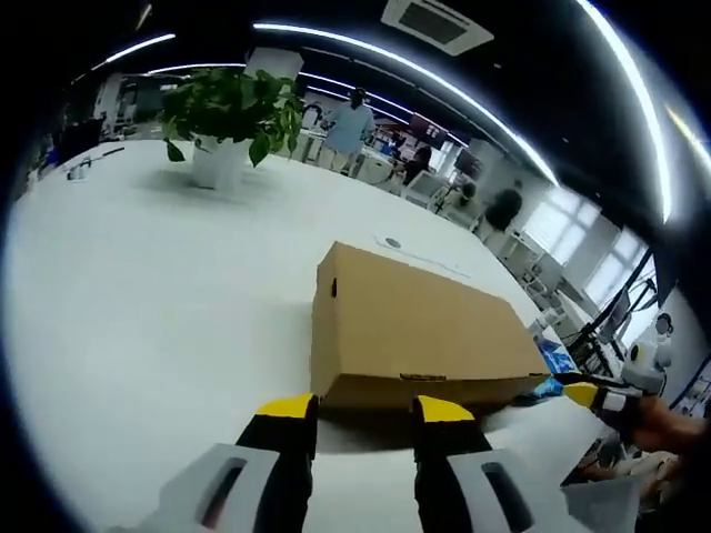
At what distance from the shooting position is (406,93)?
3.81m

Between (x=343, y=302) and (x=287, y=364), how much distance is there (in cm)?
10.3

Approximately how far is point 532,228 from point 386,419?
4922 mm

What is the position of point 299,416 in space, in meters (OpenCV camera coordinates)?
(-0.028, 0.054, 0.085)

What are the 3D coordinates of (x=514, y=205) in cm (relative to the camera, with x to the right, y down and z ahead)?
(205.3, -114.3, 261.2)

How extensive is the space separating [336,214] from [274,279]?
313 millimetres

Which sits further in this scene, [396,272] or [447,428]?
[396,272]

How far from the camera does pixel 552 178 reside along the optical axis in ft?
10.69

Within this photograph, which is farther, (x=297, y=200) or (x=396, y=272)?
(x=297, y=200)

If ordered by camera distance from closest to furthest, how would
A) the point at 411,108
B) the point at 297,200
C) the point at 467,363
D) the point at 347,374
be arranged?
the point at 347,374 → the point at 467,363 → the point at 297,200 → the point at 411,108

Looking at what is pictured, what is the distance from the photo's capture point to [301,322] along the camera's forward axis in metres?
0.26

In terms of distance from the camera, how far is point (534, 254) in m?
3.27

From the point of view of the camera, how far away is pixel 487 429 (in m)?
0.24

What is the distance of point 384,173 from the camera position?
2741mm

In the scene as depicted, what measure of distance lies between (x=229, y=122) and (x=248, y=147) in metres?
0.10

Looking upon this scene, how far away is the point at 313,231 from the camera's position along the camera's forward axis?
44.4 cm

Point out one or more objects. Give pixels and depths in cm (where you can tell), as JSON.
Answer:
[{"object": "brown cardboard shoe box", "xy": [417, 328], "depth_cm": 17.5}, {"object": "white table", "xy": [144, 300]}, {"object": "potted plant", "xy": [228, 122], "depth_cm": 30.3}]

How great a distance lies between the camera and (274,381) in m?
0.20
